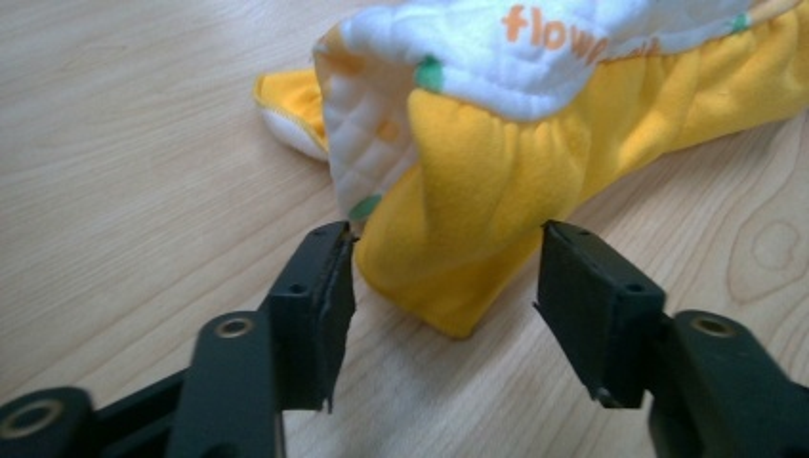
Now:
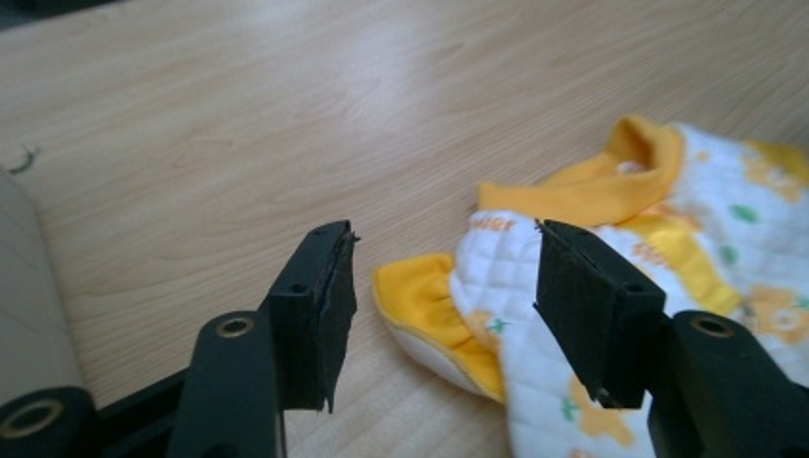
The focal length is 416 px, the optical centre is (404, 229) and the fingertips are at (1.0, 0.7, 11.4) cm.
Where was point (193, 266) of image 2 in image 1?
[72, 150]
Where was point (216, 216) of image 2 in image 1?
[102, 108]
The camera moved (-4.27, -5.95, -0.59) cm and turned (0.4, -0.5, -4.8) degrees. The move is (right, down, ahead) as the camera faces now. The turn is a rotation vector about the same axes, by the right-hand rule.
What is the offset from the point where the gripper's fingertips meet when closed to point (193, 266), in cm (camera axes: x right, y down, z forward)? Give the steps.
Same point in image 1: (72, 150)
Lens distortion: small
Without the rotation = (72, 150) rotated by (-0.4, 0.5, 4.8) degrees = (86, 126)
Disparity in y = 126 - 266 = -140 px
Pixels from centre = 126 - 229 = -103 px
Depth = (focal length · move down - pixels from centre · move ahead) / disparity = (416 · (-5.95) - (-103) · (-0.59)) / (-140) = (-2475.2 - 60.77) / (-140) = -2535.97 / (-140) = 18.1 cm
Right of the camera = (x - centre x) · depth / focal length = (193 - 404) · 18.1 / 416 = -9.2 cm
Down from the camera = (y - centre y) · depth / focal length = (266 - 229) · 18.1 / 416 = 1.6 cm
From the fingertips = (right, down, depth) - fingertips = (-9.2, 1.6, 18.1) - (1.0, 0.7, 11.4) = (-10.2, 0.9, 6.7) cm
Between the fingers? no
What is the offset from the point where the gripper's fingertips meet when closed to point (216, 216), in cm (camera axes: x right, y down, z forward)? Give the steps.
Same point in image 1: (102, 108)
Lens distortion: small
Without the rotation = (102, 108) rotated by (-0.4, 0.5, 4.8) degrees = (119, 87)
Disparity in y = 87 - 216 = -129 px
Pixels from centre = 87 - 229 = -142 px
Depth = (focal length · move down - pixels from centre · move ahead) / disparity = (416 · (-5.95) - (-142) · (-0.59)) / (-129) = (-2475.2 - 83.78) / (-129) = -2558.98 / (-129) = 19.8 cm
Right of the camera = (x - centre x) · depth / focal length = (216 - 404) · 19.8 / 416 = -8.9 cm
Down from the camera = (y - centre y) · depth / focal length = (216 - 229) · 19.8 / 416 = -0.6 cm
From the fingertips = (right, down, depth) - fingertips = (-8.9, -0.6, 19.8) - (1.0, 0.7, 11.4) = (-9.9, -1.3, 8.4) cm
Between the fingers? no
